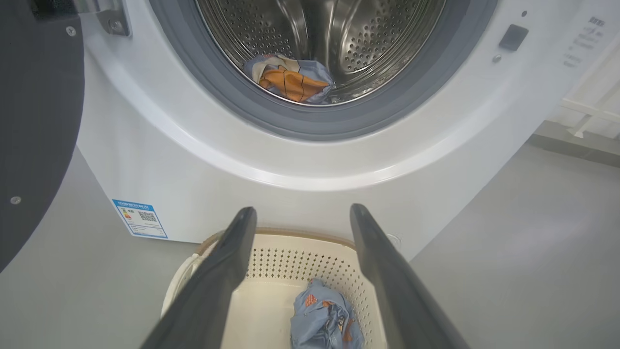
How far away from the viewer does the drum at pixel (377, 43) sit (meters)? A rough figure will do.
0.51 m from the camera.
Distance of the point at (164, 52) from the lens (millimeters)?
Roughly 218 mm from the viewpoint.
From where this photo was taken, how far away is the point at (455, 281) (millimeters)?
About 482 mm.
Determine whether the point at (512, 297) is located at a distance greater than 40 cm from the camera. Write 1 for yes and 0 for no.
1
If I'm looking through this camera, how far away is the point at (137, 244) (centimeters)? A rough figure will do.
Maybe 41 cm.
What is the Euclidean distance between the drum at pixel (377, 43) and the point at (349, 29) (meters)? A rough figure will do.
roughly 0.07 m
